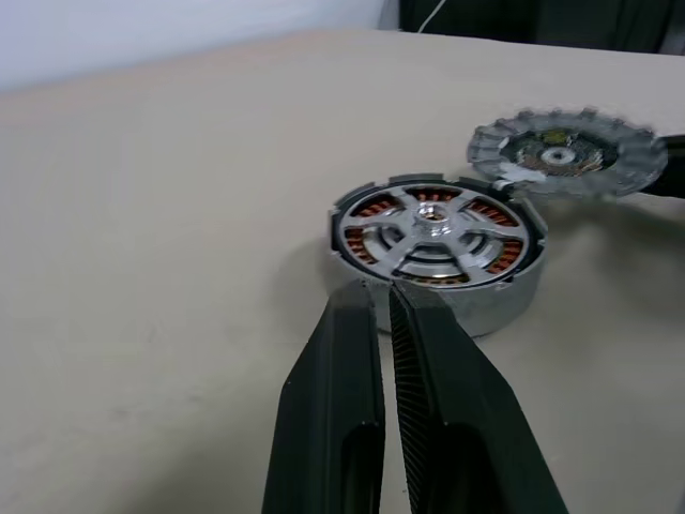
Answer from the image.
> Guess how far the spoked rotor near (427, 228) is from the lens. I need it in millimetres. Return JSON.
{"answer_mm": 185}
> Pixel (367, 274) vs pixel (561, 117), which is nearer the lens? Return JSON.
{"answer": "pixel (367, 274)"}
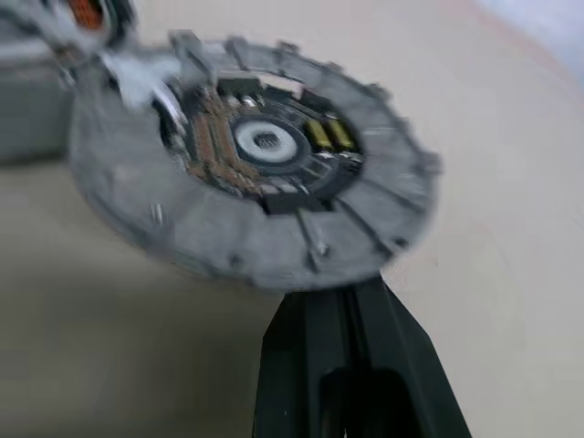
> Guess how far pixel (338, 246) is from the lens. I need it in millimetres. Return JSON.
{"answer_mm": 77}
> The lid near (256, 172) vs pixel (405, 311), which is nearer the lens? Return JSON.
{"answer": "pixel (405, 311)"}
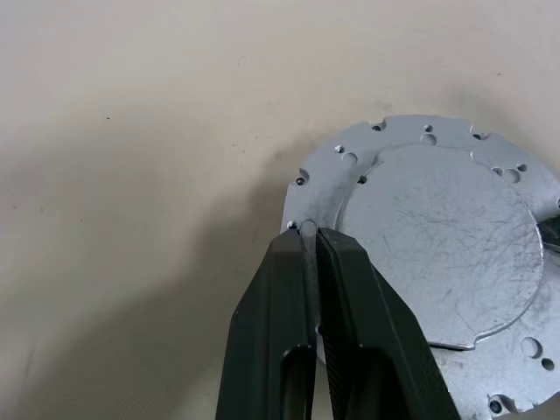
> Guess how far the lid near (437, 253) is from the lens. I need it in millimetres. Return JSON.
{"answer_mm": 97}
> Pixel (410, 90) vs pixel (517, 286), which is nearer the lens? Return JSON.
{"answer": "pixel (517, 286)"}
